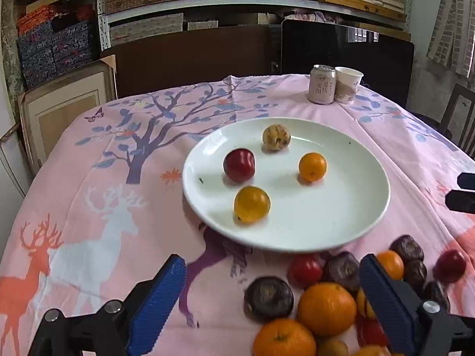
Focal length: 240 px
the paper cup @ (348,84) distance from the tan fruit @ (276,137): 12.6 inches
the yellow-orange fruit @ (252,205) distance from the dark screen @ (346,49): 51.9 inches
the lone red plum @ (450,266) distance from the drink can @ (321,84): 18.6 inches
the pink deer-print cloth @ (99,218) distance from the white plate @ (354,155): 14.3 inches
